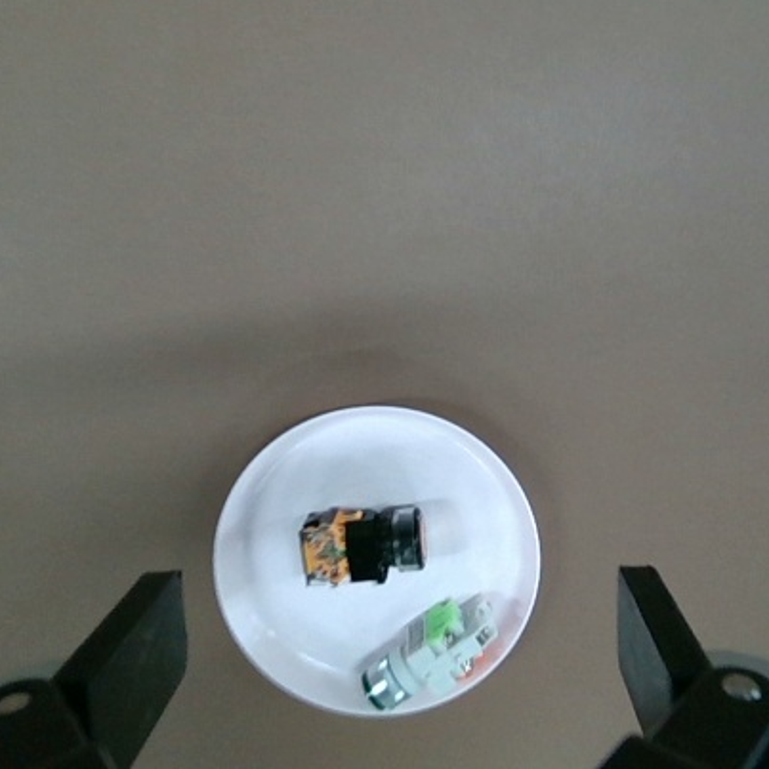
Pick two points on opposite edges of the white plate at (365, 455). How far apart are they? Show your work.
Actual size: about 18.5 cm
Edges: (214, 561), (539, 561)
Size in pixels = 539 - 214 = 325 px
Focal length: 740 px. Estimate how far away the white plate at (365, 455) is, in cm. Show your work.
Depth = focal length * actual size / size in pixels = 740 * 18.5 / 325 = 42.1 cm
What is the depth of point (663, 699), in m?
0.115
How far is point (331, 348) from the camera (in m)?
0.419
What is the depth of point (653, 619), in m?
0.125
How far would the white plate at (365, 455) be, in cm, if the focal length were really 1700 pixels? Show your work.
Depth = focal length * actual size / size in pixels = 1700 * 18.5 / 325 = 96.8 cm
